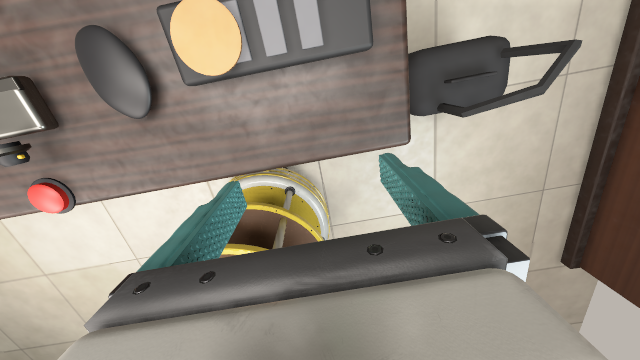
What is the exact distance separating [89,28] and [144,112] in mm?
120

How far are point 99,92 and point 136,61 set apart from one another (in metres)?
0.077

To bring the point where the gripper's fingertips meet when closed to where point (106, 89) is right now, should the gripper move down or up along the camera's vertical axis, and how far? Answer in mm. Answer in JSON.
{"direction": "up", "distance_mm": 133}

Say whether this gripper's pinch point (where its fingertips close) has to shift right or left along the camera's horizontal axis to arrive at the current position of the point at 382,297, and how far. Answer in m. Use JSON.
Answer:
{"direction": "right", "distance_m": 0.021}

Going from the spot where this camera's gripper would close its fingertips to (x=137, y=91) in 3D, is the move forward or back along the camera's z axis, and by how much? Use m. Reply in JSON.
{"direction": "forward", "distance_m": 0.154}

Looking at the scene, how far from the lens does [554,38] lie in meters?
1.011

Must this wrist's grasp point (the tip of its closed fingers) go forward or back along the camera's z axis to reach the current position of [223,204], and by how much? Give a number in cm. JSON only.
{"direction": "back", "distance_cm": 3.5}

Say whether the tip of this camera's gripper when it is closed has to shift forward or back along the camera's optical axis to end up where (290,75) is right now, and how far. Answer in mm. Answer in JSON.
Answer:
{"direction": "forward", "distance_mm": 175}

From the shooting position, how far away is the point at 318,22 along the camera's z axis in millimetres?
302

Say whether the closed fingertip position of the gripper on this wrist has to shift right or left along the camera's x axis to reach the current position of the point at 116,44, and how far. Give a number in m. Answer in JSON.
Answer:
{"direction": "left", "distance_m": 0.275}

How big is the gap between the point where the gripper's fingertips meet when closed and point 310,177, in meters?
1.048

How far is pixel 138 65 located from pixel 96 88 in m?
0.076

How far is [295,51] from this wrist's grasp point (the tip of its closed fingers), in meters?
0.226

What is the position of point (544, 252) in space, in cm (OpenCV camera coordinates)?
(141.8, 45.8, 146.4)

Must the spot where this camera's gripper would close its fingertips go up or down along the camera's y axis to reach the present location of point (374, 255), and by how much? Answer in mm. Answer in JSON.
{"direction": "down", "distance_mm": 20}

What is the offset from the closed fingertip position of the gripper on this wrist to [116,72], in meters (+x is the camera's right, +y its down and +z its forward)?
(-0.281, -0.153, 0.143)

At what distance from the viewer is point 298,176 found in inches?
44.61

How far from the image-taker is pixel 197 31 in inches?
11.73

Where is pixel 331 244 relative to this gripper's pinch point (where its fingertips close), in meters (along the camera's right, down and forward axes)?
(0.011, 0.019, -0.113)

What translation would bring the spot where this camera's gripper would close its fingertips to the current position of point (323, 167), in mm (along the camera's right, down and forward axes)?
(26, -67, 1028)
